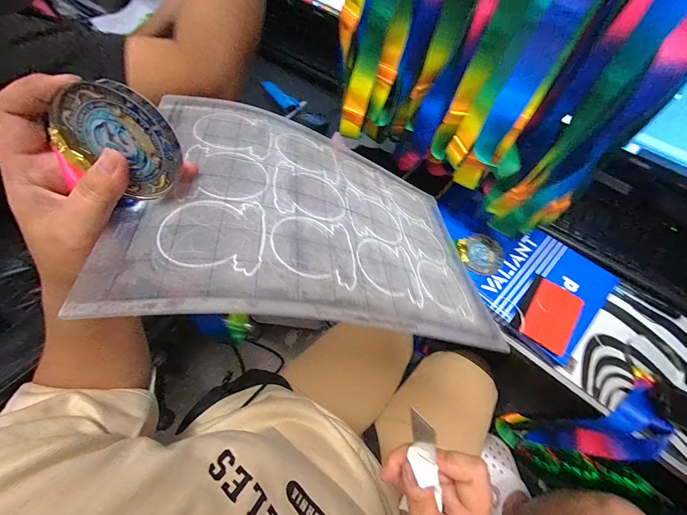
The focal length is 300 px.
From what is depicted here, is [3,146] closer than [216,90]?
Yes

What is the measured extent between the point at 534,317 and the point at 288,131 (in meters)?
0.40

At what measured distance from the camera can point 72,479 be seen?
17.8 cm

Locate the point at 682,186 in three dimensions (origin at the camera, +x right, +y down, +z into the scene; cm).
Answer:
(60.1, -12.6, 52.7)

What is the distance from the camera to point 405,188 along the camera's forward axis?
0.38m

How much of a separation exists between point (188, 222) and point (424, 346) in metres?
0.58

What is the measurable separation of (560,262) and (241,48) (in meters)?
0.53

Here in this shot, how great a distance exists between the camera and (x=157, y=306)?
0.528 feet

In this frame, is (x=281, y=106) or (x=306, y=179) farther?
(x=281, y=106)

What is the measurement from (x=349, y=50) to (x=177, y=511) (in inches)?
19.99

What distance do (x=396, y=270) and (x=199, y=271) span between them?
0.490 ft

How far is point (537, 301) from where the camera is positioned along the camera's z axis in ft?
1.39

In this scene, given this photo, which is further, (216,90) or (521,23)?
(216,90)

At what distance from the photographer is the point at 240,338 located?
0.50m

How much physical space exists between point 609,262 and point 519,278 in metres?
0.17

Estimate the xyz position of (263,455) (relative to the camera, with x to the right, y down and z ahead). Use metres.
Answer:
(-0.072, 0.179, 0.268)

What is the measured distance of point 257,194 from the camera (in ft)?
0.73

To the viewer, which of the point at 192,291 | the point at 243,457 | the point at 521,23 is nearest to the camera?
the point at 192,291

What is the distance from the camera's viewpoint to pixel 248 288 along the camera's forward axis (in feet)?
0.57

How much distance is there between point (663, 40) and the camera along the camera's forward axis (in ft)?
0.80

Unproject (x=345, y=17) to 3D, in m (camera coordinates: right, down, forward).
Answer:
(0.003, -0.307, 0.380)

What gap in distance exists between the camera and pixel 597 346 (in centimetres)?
42.8

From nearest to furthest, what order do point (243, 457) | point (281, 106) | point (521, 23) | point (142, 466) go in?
point (142, 466)
point (243, 457)
point (521, 23)
point (281, 106)
